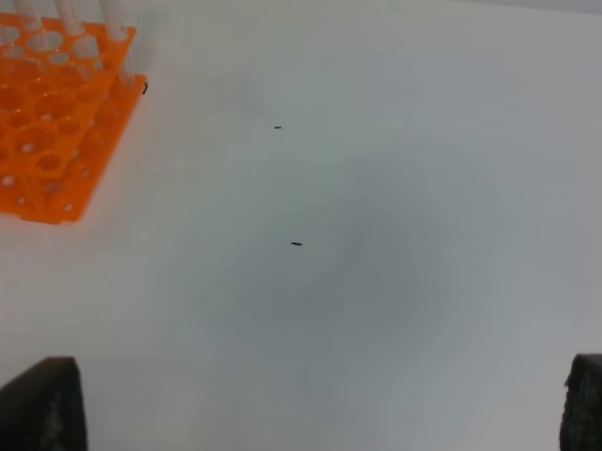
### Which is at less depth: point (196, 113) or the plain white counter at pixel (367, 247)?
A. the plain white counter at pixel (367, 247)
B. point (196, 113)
A. the plain white counter at pixel (367, 247)

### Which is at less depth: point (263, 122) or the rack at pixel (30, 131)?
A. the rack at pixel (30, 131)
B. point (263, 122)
A. the rack at pixel (30, 131)

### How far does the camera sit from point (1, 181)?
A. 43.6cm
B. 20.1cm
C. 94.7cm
A. 43.6cm

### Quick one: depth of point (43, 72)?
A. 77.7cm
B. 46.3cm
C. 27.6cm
B. 46.3cm

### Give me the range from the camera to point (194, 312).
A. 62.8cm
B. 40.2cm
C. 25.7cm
B. 40.2cm

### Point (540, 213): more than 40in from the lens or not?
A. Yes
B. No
B. No

